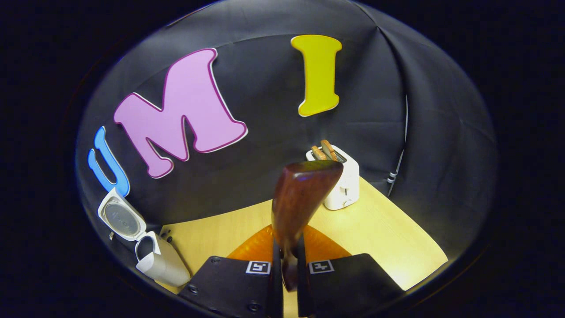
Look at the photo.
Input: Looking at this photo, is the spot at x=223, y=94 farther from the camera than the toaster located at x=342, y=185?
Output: nope
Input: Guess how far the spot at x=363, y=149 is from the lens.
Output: 509 mm
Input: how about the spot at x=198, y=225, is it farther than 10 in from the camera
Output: yep
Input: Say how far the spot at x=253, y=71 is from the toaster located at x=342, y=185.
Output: 393 mm
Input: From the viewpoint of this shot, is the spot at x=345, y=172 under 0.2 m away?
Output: nope
